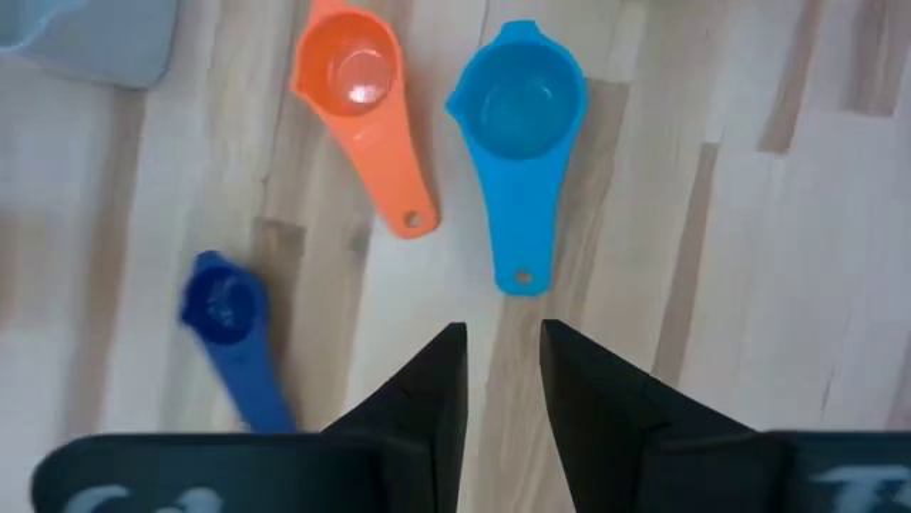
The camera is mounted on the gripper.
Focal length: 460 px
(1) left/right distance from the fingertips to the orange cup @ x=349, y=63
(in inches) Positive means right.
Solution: -3.1
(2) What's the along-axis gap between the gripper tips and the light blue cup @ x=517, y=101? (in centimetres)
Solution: 18.2
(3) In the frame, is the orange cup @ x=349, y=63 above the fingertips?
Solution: yes
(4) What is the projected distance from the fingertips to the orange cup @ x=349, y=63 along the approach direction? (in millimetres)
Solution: 205
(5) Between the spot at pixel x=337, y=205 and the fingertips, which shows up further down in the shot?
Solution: the fingertips
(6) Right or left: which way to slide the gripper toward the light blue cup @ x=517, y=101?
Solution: right
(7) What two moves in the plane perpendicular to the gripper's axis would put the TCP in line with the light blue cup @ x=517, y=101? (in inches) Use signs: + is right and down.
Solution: [0.9, -2.0]
